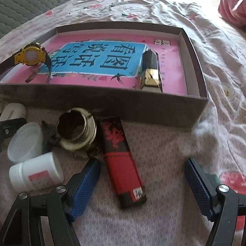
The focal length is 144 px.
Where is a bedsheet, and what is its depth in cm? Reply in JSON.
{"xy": [228, 125], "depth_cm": 15.5}
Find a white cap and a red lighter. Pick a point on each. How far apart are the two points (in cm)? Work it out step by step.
White cap: pixel (26, 146), depth ≈ 10.5 cm
Red lighter: pixel (123, 162), depth ≈ 11.2 cm
Offset across the image ≈ 9.9 cm
Depth offset = 11.2 - 10.5 = 0.7 cm
Total distance = √(offset across the image² + depth offset²) = √(9.9² + 0.7²) = 9.9 cm
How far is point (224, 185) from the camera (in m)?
0.07
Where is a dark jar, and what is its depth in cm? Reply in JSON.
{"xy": [76, 128], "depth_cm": 11.0}
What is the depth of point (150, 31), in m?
0.26
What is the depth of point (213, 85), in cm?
17.6
